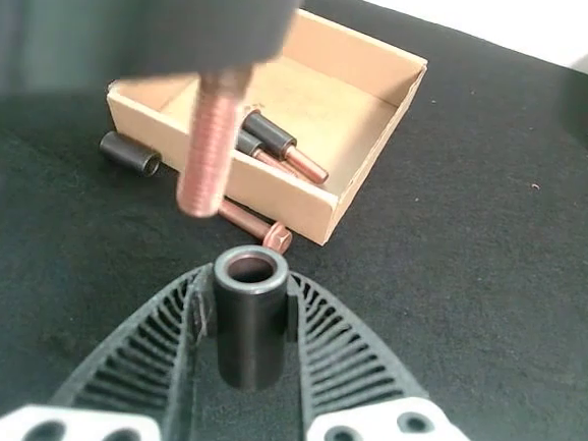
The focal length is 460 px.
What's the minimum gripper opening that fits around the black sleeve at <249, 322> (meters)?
0.018 metres.
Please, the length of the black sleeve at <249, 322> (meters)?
0.041 metres.
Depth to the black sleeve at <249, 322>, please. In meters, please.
0.118 metres.
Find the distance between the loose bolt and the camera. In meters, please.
0.265 metres.
